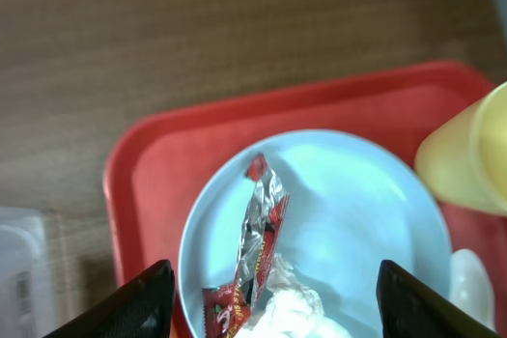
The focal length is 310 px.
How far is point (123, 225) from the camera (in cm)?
22.1
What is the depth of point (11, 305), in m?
0.179
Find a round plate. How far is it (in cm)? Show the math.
Location: (362, 218)
Edge pixels: (183, 234), (447, 234)
Size in the image = 447 − 183 = 264 px
Actual size ≈ 18.0 cm
Distance from the camera = focal length × actual size ÷ size in the image = 310 × 18.0 ÷ 264 = 21.1 cm
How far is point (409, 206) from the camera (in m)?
0.224
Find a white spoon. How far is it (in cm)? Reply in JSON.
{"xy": [472, 295], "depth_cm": 22.0}
